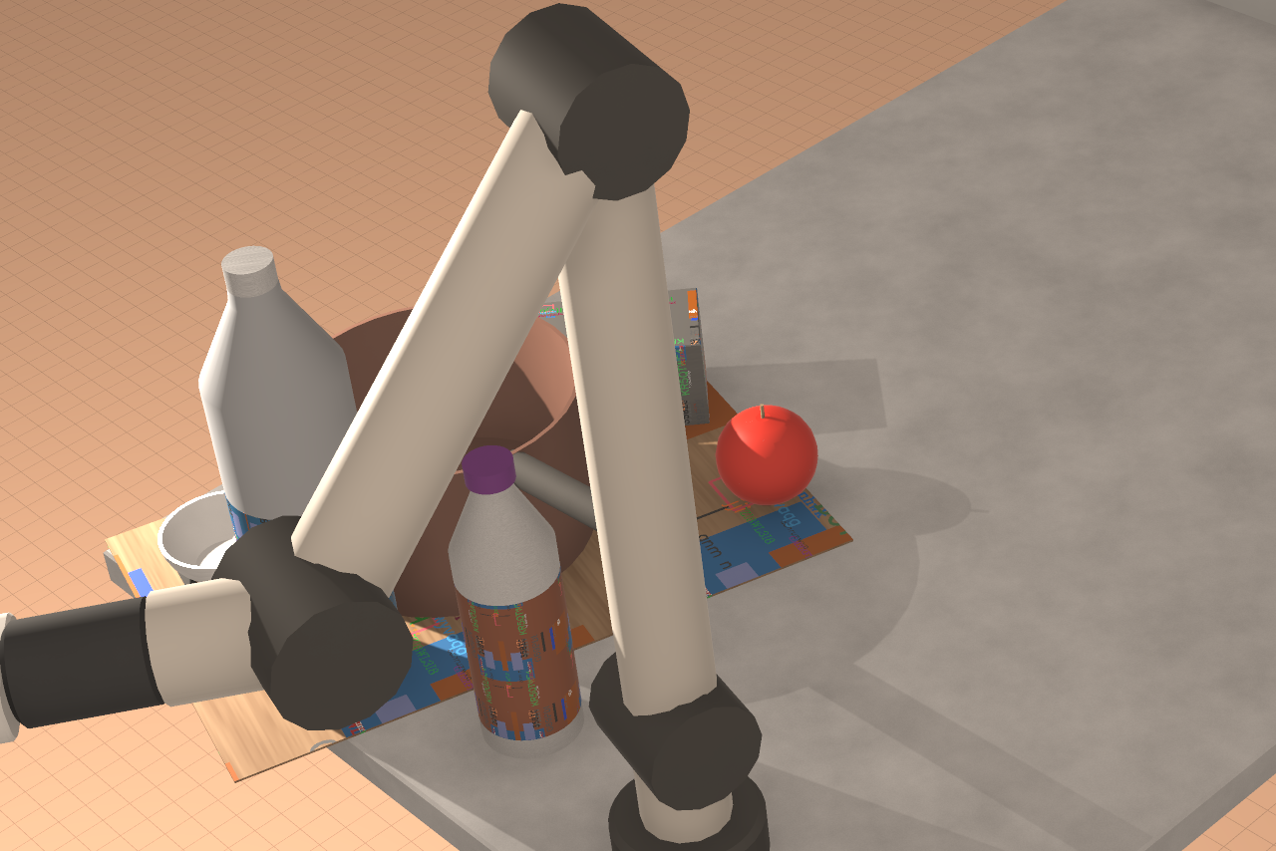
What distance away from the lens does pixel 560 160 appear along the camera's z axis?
1288 millimetres

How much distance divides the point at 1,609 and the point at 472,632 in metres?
1.603

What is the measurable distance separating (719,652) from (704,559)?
0.303 feet

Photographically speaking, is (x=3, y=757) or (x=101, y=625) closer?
(x=101, y=625)

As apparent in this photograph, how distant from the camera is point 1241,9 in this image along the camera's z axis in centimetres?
234.8

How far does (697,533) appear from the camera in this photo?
1.473m

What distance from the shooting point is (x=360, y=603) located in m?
1.235

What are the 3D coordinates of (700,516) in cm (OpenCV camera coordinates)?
(4.2, 6.1, 187.3)

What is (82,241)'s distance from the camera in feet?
12.334

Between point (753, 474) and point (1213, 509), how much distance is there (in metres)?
0.301

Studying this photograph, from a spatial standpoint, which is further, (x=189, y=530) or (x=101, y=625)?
(x=189, y=530)

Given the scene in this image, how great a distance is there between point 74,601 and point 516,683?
1.569 metres

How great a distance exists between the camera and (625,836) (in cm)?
158.8

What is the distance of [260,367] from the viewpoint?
1.611 m

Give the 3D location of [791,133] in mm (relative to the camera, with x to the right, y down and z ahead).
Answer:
(208, -397, 3791)

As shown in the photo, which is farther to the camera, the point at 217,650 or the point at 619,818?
the point at 619,818

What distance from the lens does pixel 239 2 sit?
4284mm

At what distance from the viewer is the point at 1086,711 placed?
5.517 ft

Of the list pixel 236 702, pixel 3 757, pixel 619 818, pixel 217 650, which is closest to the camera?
pixel 217 650

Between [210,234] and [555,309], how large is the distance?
1.850m

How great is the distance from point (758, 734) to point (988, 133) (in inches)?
32.76

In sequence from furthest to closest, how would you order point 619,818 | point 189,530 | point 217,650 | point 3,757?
point 3,757 → point 189,530 → point 619,818 → point 217,650

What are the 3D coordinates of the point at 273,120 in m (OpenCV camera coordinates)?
(-0.519, -0.435, 3.974)
